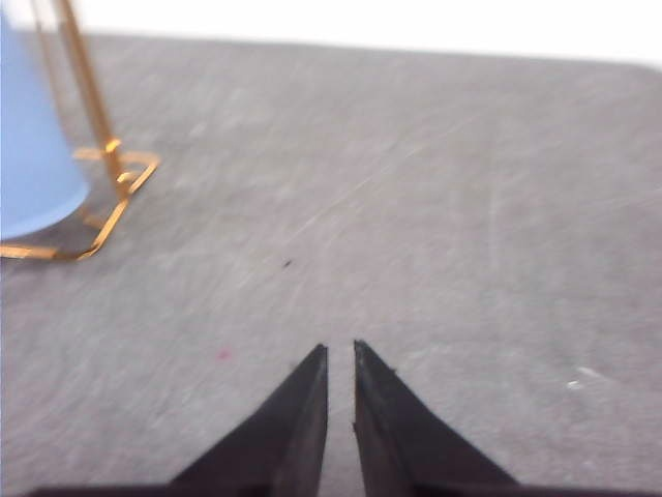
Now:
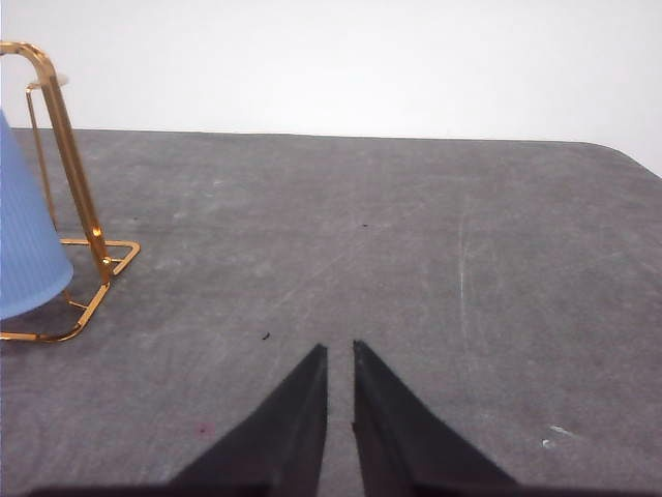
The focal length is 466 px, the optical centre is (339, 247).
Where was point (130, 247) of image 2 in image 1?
[147, 164]
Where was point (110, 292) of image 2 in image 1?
[127, 210]
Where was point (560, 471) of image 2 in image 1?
[585, 414]
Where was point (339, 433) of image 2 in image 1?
hidden
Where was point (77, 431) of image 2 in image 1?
[98, 350]
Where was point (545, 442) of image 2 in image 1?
[572, 384]
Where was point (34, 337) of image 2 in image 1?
[51, 254]
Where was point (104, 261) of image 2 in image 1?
[119, 179]
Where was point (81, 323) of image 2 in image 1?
[98, 242]
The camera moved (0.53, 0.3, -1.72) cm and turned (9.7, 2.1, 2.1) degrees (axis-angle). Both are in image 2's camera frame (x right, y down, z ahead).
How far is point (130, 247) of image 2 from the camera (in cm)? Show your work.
Match in image 1: (147, 164)
Lens distortion: small
Without the rotation = (147, 164) rotated by (-9.7, -2.1, -2.1) degrees = (128, 250)
Parallax in y = 250 - 247 = 3 px, too small to triangulate
Depth ~ 40.6 cm
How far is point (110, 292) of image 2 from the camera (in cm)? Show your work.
Match in image 1: (127, 210)
Lens distortion: small
Without the rotation = (127, 210) rotated by (-9.7, -2.1, -2.1) degrees = (106, 297)
Parallax in y = 297 - 292 = 5 px, too small to triangulate
Depth ~ 35.1 cm
